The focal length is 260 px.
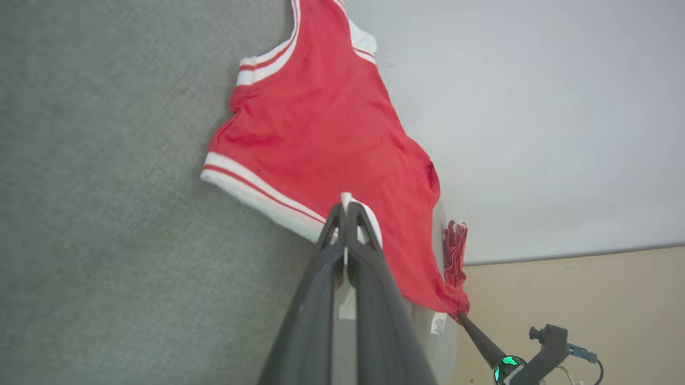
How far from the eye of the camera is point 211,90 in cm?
17.7

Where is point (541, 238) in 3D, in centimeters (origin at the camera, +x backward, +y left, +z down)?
(-116.7, -91.1, 15.5)

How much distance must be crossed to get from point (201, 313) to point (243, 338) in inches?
1.55

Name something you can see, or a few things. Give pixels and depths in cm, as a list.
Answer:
- garment (321,117): 26.7 cm

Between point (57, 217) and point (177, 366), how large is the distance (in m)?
0.100

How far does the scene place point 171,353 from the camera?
143 mm

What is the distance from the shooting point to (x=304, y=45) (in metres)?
0.259

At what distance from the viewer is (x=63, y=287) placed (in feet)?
0.358

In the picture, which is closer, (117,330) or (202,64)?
(117,330)

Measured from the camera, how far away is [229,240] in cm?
17.6

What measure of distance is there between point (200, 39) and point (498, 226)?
4.123 ft

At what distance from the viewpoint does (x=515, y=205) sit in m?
0.996

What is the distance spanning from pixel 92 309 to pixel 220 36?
19.4 centimetres

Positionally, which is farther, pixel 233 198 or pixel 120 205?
pixel 233 198

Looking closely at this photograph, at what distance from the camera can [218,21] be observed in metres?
0.189

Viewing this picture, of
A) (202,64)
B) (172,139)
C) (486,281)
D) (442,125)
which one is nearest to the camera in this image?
(172,139)

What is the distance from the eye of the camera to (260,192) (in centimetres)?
19.2

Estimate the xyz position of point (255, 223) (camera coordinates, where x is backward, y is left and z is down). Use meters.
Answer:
(-0.195, 0.067, 0.014)
